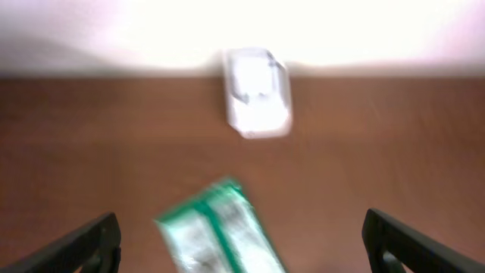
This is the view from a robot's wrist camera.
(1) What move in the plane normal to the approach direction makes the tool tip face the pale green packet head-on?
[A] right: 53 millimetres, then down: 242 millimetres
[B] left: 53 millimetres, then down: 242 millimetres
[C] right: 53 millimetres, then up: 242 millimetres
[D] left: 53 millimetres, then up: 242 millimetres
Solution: [B]
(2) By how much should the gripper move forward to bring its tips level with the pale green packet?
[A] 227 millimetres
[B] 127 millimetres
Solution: [A]
